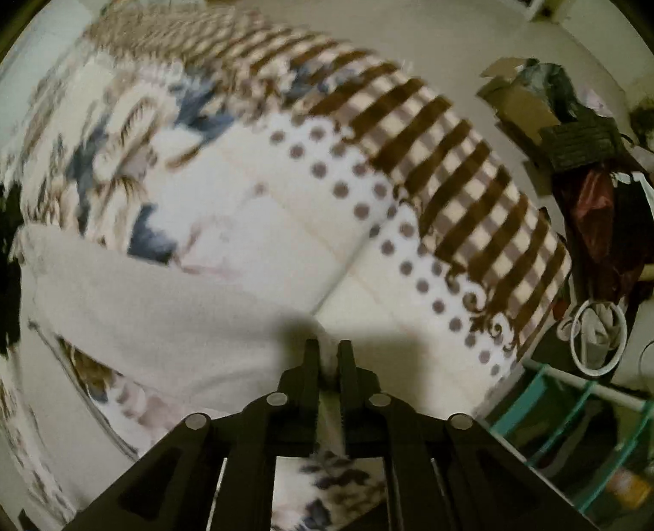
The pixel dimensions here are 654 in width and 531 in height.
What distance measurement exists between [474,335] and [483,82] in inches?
6.30

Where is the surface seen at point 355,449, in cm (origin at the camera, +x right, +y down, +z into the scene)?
(0.8, 5.0, 5.9)

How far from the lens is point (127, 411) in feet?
0.343

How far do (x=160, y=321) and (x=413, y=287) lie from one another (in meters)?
0.117

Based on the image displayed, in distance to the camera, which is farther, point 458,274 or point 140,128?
point 140,128

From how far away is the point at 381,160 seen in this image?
0.372 ft

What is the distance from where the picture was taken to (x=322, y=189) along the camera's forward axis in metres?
0.113

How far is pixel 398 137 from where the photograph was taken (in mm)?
114

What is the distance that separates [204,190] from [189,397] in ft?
0.336

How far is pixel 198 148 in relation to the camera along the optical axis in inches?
4.78

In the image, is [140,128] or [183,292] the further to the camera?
[140,128]

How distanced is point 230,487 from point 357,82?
0.173 meters

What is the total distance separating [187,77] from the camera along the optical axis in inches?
5.17

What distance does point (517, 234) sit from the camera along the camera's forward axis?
0.110m

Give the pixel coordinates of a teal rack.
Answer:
(589, 417)

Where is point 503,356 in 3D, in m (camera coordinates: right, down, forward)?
(0.091, 0.046, 0.108)

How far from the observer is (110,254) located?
0.111 meters
